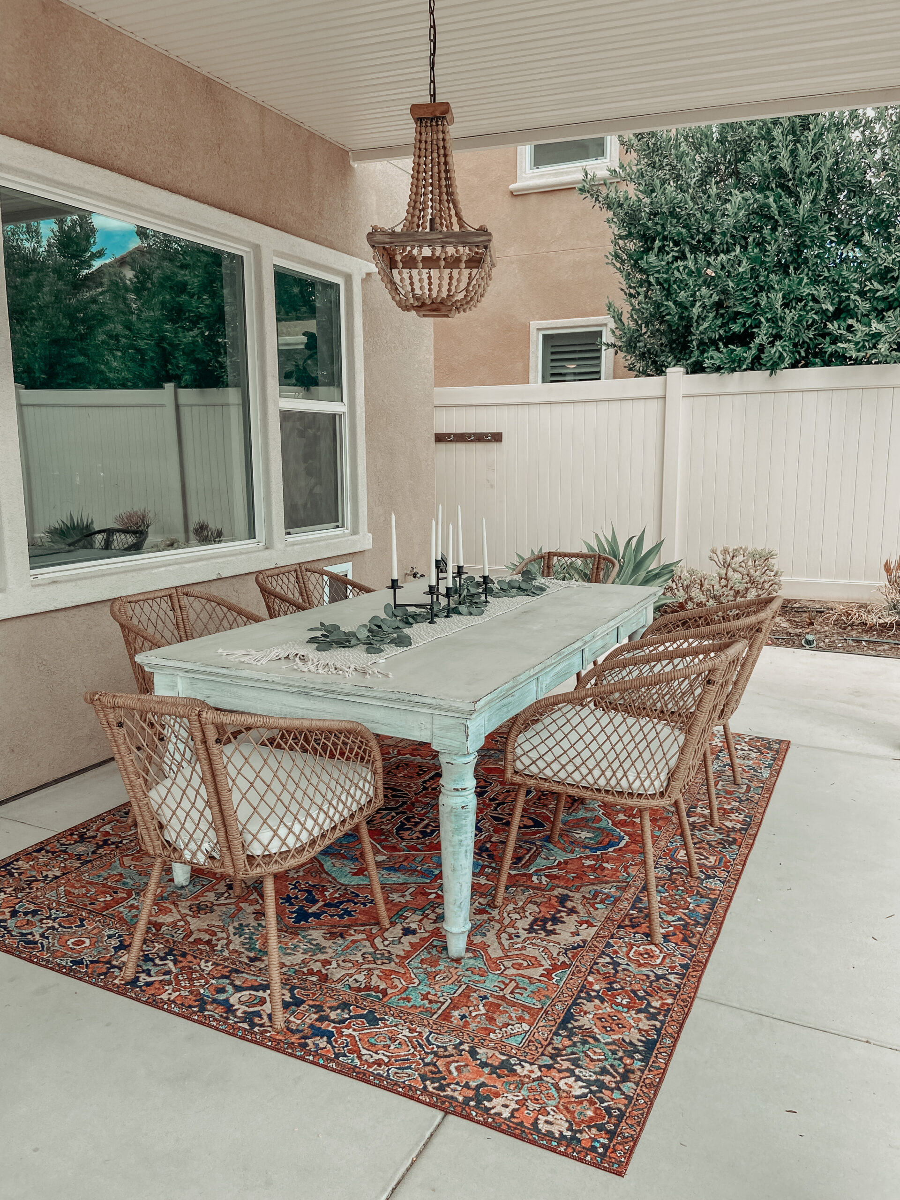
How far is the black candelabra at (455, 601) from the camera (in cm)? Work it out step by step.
Edges: (391, 611), (488, 597)
True size ≈ 36.2 cm
Size in the image = sqrt((488 - 391)^2 + (611 - 597)^2) = 98 px
Focal length ≈ 880 px
Depth = focal length * true size / size in the image = 880 * 36.2 / 98 = 325.1 cm
